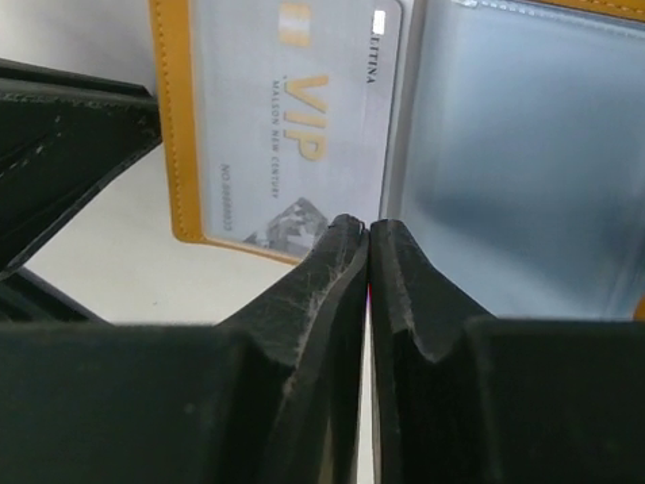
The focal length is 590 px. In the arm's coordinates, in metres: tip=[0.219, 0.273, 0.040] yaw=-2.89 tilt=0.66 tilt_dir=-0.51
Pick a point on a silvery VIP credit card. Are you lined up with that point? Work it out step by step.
Silvery VIP credit card: at (296, 41)
Going straight down, the gripper lands at: (401, 200)
Gap right in the picture ~ -0.026 m
Gap up in the picture ~ 0.044 m
Picture right, in the arm's axes = (cos(yaw), sin(yaw)) = (cos(-2.89), sin(-2.89)) = (-0.969, -0.249)
Picture up, in the arm's axes = (-sin(yaw), cos(yaw)) = (0.249, -0.969)
Move = gap right * picture right + gap up * picture up = -0.026 * (-0.969, -0.249) + 0.044 * (0.249, -0.969) = (0.036, -0.036) m
Target = tip + move = (0.219, 0.273) + (0.036, -0.036) = (0.255, 0.237) m
Distance to move = sqrt(0.036**2 + (-0.036)**2) = 0.051 m
Lined up (within 0.02 m)? 0.051 >= 0.02, so no
